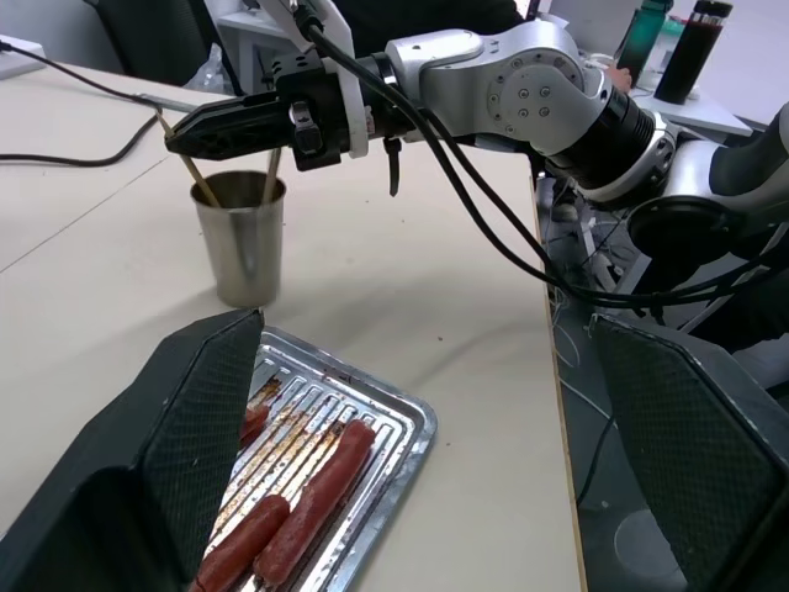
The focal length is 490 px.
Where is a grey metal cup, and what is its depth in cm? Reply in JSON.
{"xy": [242, 231], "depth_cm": 32.6}
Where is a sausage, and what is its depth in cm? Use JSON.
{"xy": [322, 493], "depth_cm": 24.0}
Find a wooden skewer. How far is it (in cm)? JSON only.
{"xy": [275, 154], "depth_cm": 31.0}
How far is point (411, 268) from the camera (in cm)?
42.9
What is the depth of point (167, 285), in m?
0.366
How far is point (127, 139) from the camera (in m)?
0.556
